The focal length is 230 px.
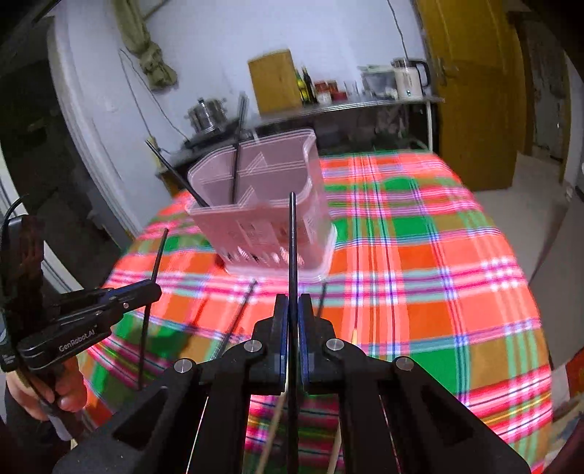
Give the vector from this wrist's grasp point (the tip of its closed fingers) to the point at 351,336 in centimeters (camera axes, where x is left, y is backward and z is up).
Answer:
(-5.5, -6.1, -4.9)

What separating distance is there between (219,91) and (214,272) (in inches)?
62.80

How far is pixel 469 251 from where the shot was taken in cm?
20.3

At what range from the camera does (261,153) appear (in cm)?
25.8

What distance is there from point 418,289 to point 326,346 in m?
0.171

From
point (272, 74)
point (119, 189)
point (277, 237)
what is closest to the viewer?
point (277, 237)

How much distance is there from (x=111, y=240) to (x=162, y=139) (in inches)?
69.50

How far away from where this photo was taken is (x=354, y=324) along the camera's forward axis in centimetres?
19.8

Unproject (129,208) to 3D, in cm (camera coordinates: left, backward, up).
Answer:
(99.9, -111.8, 22.2)

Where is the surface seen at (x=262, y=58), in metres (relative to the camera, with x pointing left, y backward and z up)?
(0.185, -1.121, 1.257)

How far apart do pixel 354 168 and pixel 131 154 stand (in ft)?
4.406

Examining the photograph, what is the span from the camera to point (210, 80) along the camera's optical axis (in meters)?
1.250

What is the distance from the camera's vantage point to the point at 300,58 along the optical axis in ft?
3.684

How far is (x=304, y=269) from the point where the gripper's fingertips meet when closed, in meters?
0.125

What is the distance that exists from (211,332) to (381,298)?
191 mm

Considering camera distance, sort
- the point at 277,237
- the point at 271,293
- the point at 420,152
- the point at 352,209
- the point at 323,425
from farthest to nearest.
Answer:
the point at 420,152 → the point at 352,209 → the point at 271,293 → the point at 277,237 → the point at 323,425

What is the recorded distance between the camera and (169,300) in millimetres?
291

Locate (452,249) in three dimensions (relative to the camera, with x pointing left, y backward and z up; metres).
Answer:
(-0.192, -0.216, -0.005)

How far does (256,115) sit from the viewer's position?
1440 mm

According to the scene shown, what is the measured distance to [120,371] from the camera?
211mm

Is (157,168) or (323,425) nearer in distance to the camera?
(323,425)

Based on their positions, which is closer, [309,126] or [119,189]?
[119,189]

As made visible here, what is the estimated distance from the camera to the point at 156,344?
9.42 inches

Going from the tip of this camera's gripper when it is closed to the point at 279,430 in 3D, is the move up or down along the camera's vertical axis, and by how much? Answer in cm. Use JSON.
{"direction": "down", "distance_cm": 11.9}

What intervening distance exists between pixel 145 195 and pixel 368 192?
1.392 meters

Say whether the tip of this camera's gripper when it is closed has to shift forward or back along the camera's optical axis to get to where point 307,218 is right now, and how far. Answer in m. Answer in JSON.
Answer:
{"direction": "forward", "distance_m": 0.077}

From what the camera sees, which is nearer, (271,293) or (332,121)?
(271,293)
